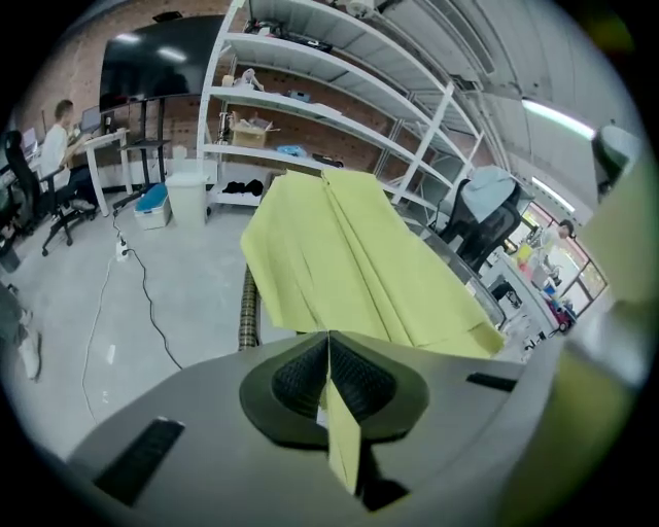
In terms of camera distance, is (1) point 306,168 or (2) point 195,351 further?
(1) point 306,168

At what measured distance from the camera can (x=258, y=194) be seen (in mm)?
1322

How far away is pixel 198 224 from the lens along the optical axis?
1.032 meters

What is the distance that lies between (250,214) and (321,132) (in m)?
1.232

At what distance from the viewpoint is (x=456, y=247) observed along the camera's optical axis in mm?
903

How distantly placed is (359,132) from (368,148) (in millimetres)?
674

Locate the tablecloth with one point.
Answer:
(340, 257)

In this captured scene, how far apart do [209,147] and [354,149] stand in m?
1.627

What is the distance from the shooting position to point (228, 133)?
86.9 cm

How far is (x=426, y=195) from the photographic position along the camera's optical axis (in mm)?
2245

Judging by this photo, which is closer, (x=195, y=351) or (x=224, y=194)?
(x=195, y=351)

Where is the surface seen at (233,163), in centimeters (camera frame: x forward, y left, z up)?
(141.0, 102.3, 104.4)

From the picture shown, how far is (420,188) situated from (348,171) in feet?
8.446

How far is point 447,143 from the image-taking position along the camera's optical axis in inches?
51.58

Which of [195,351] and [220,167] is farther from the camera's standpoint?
[220,167]

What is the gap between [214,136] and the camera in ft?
2.900

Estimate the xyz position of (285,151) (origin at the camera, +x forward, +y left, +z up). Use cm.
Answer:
(108.9, 32.2, 85.2)

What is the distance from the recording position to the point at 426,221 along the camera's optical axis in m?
2.261
